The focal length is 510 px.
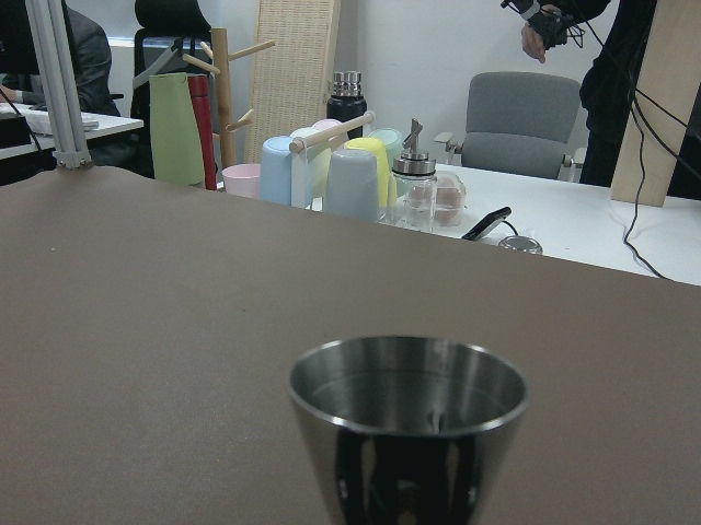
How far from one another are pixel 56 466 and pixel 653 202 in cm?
106.3

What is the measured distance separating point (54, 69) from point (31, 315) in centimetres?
43.3

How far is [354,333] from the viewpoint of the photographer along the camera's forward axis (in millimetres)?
378

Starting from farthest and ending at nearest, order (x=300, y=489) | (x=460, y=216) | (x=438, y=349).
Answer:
1. (x=460, y=216)
2. (x=300, y=489)
3. (x=438, y=349)

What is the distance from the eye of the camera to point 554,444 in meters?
0.28

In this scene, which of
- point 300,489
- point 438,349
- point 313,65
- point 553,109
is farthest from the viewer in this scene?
point 313,65

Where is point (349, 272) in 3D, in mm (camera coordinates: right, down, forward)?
(-1, 7, 465)

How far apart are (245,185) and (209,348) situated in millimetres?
419

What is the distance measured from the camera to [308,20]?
2.20 metres

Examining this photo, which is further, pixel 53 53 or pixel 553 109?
pixel 553 109

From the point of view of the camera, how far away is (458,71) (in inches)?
89.49

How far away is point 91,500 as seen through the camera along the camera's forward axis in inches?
9.51

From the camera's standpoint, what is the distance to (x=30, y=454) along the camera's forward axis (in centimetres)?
26.5

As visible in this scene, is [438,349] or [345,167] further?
[345,167]

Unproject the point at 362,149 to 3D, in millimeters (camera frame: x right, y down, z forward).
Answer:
(14, -149, 652)

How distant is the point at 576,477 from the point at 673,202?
0.95m

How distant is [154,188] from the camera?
0.66m

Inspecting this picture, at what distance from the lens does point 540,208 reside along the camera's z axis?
960 mm

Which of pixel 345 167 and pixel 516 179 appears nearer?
pixel 345 167

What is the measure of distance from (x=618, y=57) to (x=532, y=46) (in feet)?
0.60

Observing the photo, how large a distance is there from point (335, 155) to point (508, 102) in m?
1.71

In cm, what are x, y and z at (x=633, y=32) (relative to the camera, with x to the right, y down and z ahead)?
(59.3, -49.1, 106.4)

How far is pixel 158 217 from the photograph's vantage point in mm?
573
